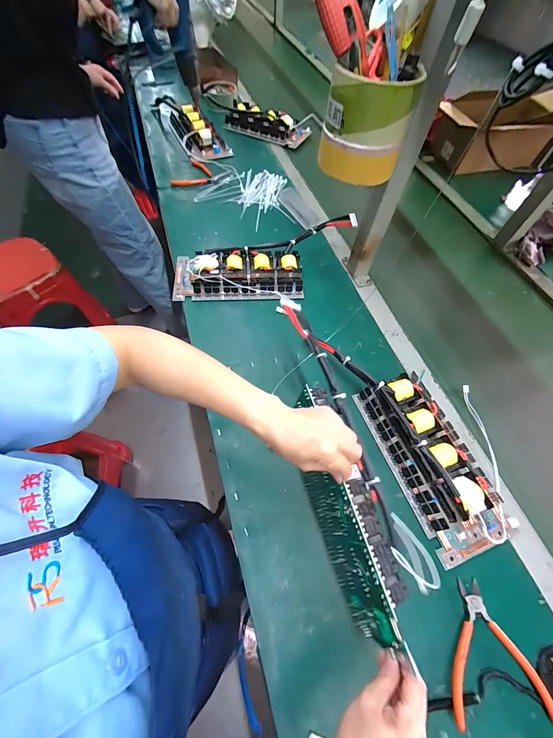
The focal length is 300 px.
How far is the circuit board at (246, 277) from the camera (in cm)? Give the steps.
Edges: (175, 274), (302, 273)
Real size ≈ 28.8 cm
Size in pixels = sqrt((302 - 175)^2 + (274 - 273)^2) = 127 px
Depth = focal length * real size / size in pixels = 300 * 28.8 / 127 = 68.0 cm
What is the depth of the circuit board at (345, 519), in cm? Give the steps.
Edges: (304, 387), (395, 650)
Real size ≈ 35.6 cm
Size in pixels = sqrt((395 - 304)^2 + (650 - 387)^2) = 278 px
Depth = focal length * real size / size in pixels = 300 * 35.6 / 278 = 38.4 cm
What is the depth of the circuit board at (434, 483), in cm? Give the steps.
Edges: (390, 379), (484, 552)
Real size ≈ 31.9 cm
Size in pixels = sqrt((484 - 390)^2 + (552 - 379)^2) = 197 px
Depth = focal length * real size / size in pixels = 300 * 31.9 / 197 = 48.6 cm
